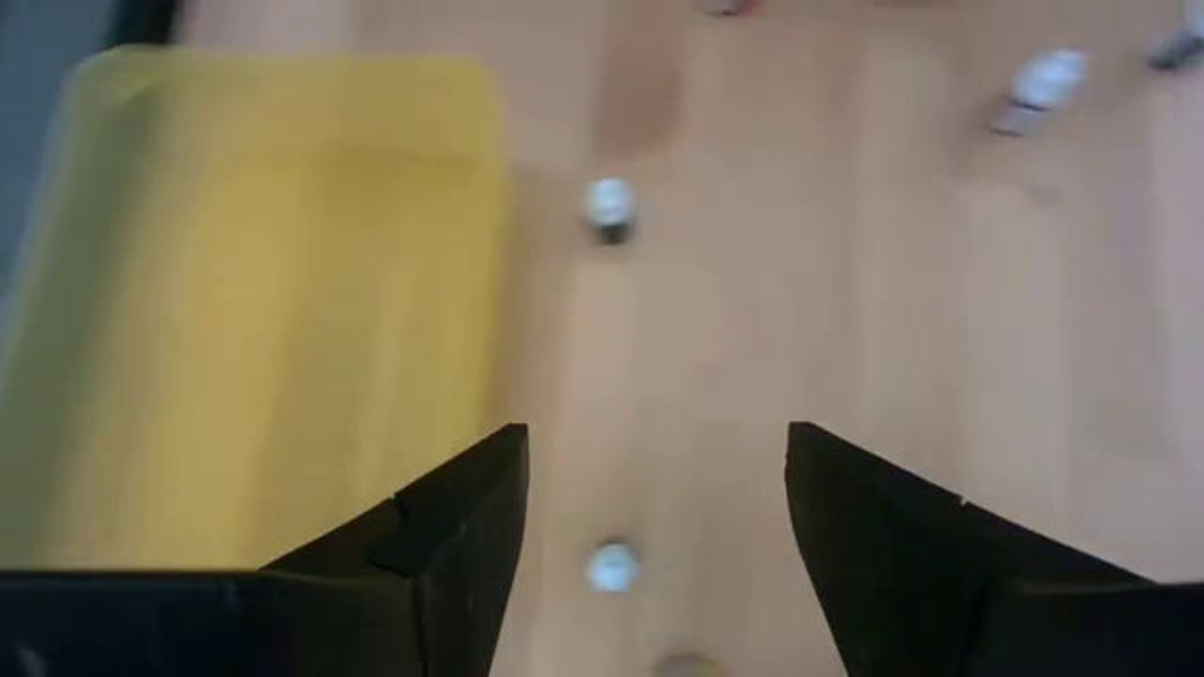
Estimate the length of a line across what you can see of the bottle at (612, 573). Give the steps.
Physical span ≈ 2.1 cm
Opposite edges: (612, 542), (612, 591)
Span in the image = 591 - 542 = 49 px
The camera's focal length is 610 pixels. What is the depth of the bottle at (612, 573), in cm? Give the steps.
Distance = focal length × physical span / span in the image = 610 × 2.1 / 49 = 26.1 cm
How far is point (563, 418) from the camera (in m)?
0.294
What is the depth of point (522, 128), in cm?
33.0
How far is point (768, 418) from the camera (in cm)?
28.9
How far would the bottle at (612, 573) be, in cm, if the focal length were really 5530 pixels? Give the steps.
Distance = focal length × physical span / span in the image = 5530 × 2.1 / 49 = 237.0 cm
